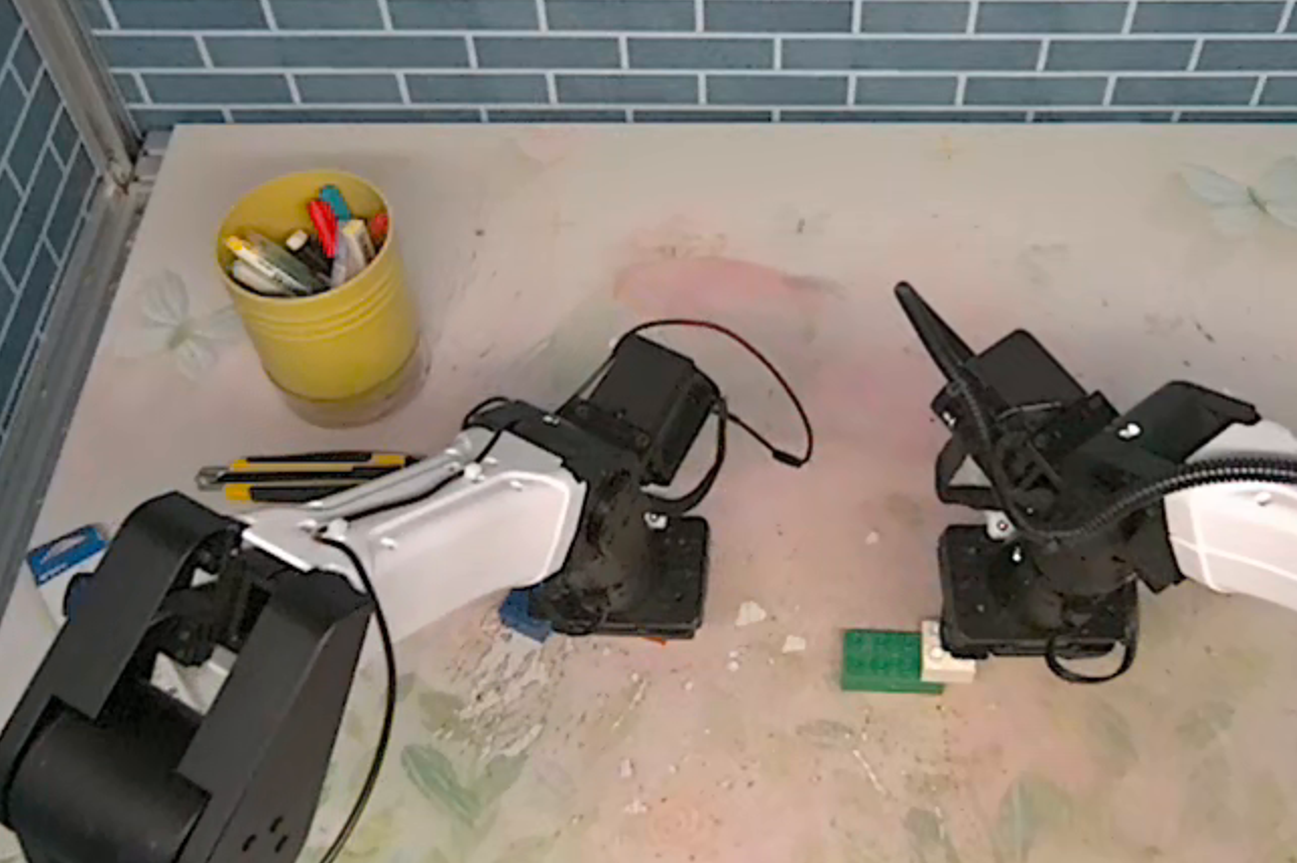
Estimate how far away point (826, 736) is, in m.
0.91
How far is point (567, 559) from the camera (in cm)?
69.1
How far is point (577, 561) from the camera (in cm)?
70.4
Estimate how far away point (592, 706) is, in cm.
92.4
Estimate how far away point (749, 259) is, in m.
1.16
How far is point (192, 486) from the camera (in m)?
1.02
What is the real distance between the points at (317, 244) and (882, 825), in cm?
52.6
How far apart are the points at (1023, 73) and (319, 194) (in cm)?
57.1
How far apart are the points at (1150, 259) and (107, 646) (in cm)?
86.9
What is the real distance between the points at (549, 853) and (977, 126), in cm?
67.8
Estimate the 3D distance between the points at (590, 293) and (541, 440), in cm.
43.8
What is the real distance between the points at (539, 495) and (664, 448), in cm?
14.8
